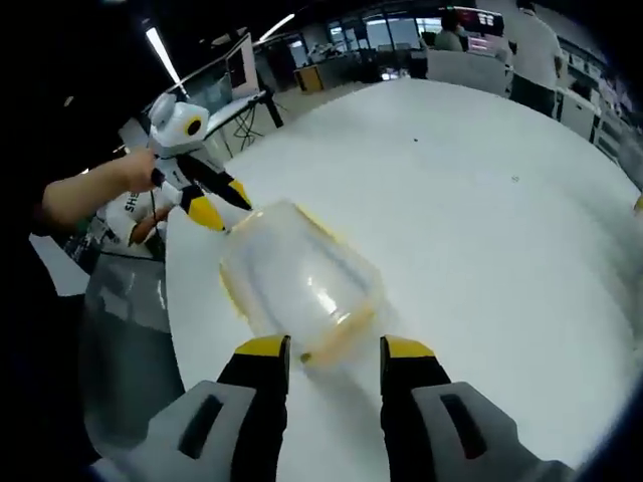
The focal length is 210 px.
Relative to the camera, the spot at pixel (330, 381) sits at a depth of 17.7 cm.
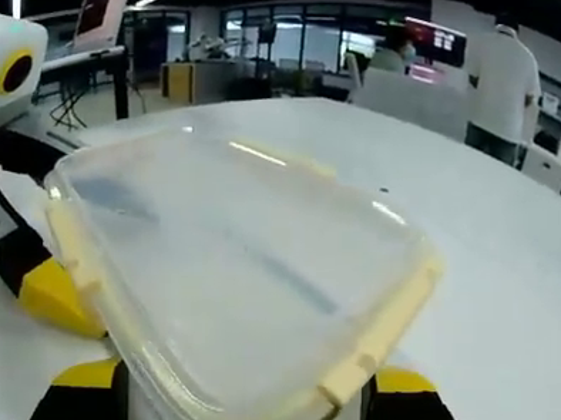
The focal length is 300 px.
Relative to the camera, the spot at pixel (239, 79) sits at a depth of 487.2 cm.
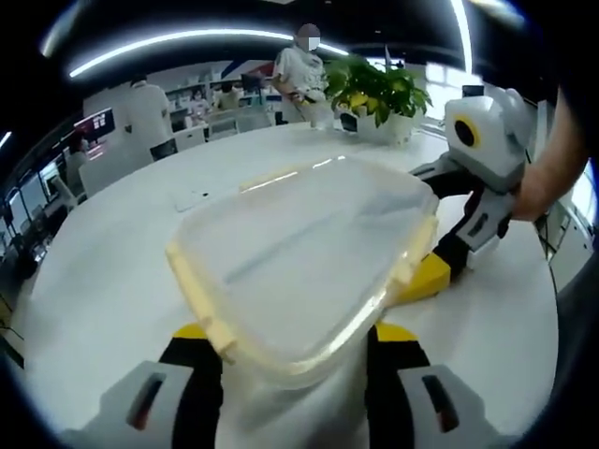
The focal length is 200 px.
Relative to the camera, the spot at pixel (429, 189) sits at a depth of 13.6 cm.
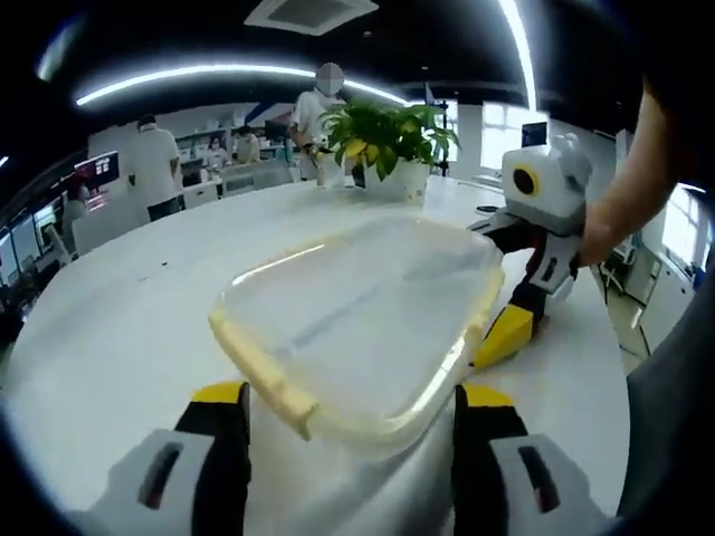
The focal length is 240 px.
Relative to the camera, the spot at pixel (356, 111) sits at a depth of 49.8 cm.
